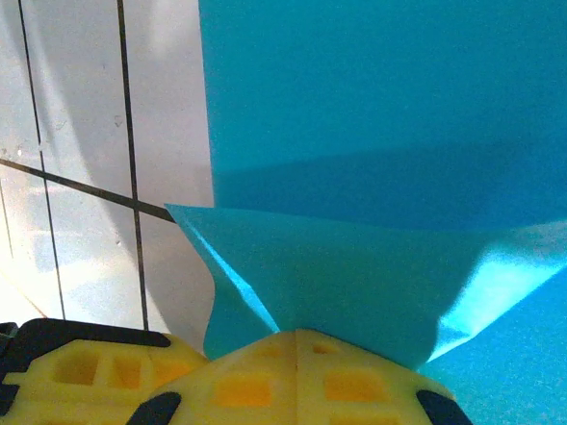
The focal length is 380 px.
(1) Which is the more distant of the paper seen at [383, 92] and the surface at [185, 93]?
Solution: the surface at [185, 93]
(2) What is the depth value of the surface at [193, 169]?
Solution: approx. 11.3 centimeters
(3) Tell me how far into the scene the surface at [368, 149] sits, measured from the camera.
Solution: approx. 7.2 centimeters
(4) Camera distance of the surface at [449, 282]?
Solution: approx. 6.2 centimeters
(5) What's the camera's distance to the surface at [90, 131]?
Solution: approx. 15.6 centimeters
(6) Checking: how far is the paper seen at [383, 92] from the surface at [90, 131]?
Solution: approx. 13.1 centimeters
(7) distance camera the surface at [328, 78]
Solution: approx. 7.5 centimeters
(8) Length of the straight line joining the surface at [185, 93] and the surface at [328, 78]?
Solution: approx. 5.1 centimeters
